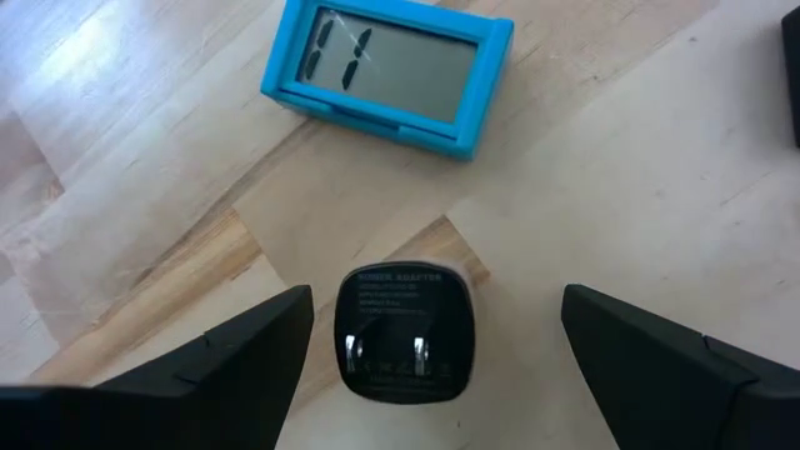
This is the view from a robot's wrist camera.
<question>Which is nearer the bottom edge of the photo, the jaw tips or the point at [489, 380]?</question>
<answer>The point at [489, 380] is closer to the bottom edge than the jaw tips.</answer>
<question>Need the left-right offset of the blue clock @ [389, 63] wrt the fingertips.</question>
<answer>For the blue clock @ [389, 63]: 1.4 centimetres left.</answer>
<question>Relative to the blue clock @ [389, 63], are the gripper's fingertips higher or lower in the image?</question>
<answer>In the image, the gripper's fingertips appear lower than the blue clock @ [389, 63].</answer>
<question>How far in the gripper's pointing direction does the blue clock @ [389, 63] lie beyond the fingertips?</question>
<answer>The blue clock @ [389, 63] is 1.6 centimetres ahead.</answer>
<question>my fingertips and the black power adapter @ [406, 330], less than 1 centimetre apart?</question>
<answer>No.</answer>
